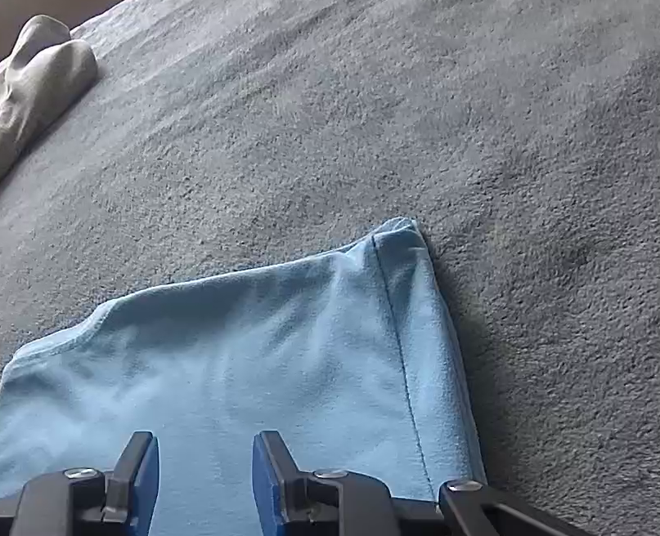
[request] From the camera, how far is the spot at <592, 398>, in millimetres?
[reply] Roughly 206 millimetres from the viewpoint.
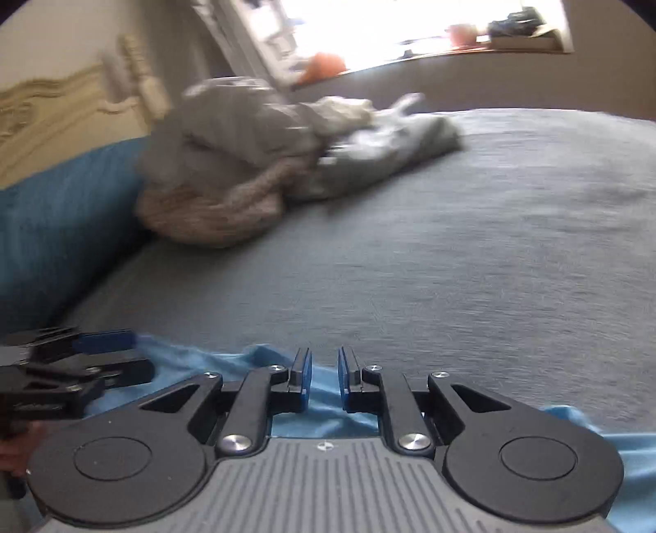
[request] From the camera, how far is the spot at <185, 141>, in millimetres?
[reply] Roughly 421 millimetres from the viewpoint.
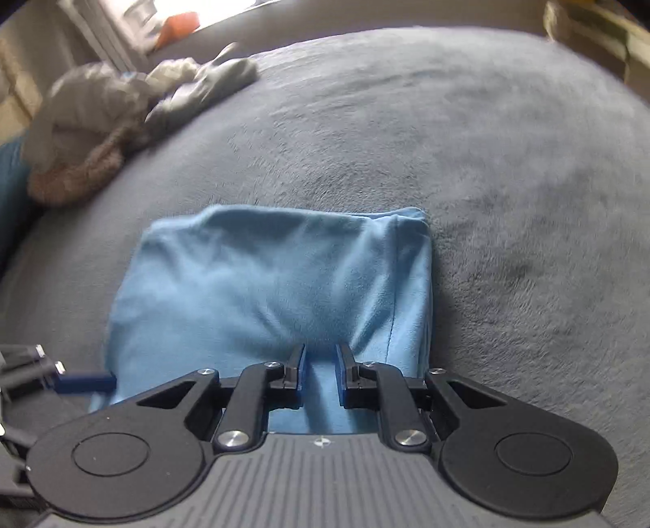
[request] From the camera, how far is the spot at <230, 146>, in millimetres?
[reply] Roughly 340 millimetres from the viewpoint.
